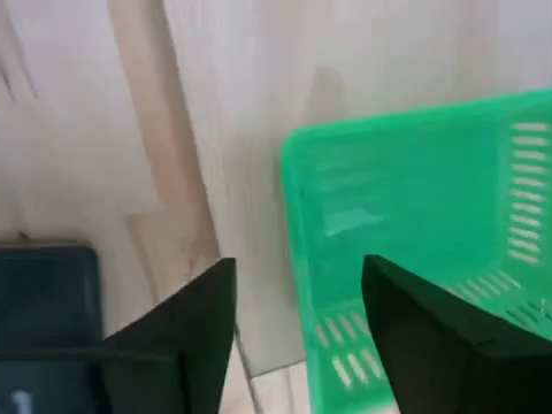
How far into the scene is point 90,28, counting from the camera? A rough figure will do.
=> Around 18 centimeters.
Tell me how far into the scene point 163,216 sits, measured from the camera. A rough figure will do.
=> 21 centimeters, roughly.
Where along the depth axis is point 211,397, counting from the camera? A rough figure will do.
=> I'd say 8 centimeters.
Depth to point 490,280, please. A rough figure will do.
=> It's 23 centimeters away.
